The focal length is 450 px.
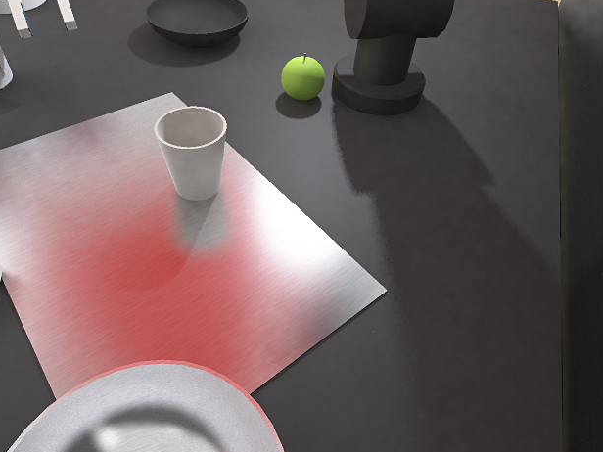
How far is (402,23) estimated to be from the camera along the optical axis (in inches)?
22.92

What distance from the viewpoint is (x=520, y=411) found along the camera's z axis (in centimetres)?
39.3

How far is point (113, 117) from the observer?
617 mm

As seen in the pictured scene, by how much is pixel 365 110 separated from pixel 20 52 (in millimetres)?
575

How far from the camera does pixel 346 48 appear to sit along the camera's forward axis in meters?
0.81

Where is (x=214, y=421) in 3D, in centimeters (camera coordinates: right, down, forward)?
(-6.5, 14.5, 34.3)

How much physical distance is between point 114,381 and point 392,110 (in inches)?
20.19

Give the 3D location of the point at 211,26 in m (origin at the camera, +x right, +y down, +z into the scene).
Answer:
(-0.167, -0.372, 0.819)

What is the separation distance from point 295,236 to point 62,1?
1.508 ft

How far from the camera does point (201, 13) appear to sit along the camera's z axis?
83.0cm

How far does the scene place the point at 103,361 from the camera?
390 millimetres

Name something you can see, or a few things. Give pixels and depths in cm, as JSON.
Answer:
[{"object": "bowl", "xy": [197, 18], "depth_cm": 82.8}, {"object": "cup", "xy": [193, 162], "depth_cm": 47.0}]

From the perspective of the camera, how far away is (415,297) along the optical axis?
46.0 cm

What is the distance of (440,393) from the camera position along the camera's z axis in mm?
398
